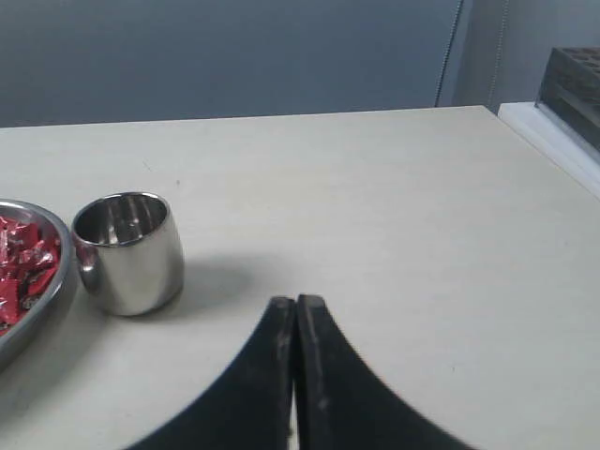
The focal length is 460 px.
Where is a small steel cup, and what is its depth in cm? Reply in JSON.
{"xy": [126, 277], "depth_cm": 32.4}
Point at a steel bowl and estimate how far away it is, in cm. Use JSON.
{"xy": [61, 288], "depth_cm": 33.5}
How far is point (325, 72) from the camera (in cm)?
100.1
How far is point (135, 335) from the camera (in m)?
0.341
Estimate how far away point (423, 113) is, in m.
0.683
